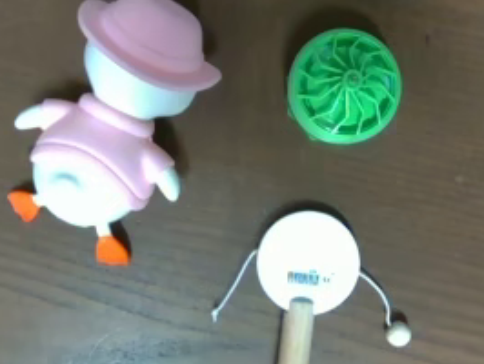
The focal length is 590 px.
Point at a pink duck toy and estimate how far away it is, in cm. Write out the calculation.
Location: (102, 166)
Edges: (63, 219), (180, 5)
Apparent size = √((180 − 63)² + (219 − 5)²) = 244 px
True size ≈ 10.2 cm
Depth = focal length × true size ÷ apparent size = 590 × 10.2 ÷ 244 = 24.7 cm
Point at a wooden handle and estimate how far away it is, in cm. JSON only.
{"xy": [301, 313], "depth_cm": 28.2}
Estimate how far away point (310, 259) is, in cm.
28.3
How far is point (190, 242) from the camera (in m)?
0.29
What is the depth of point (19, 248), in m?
0.29
